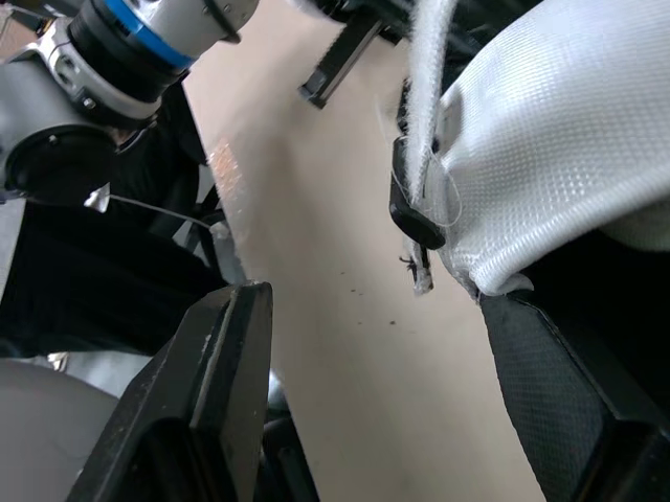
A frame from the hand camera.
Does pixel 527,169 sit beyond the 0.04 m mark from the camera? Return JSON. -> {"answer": true}
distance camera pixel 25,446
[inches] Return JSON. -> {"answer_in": 7.4}
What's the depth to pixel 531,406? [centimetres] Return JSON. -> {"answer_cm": 7.2}
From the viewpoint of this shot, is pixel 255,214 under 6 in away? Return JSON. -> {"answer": false}
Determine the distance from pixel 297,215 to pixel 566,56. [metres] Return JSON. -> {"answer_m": 0.179}
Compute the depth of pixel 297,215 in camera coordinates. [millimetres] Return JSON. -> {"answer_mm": 237}
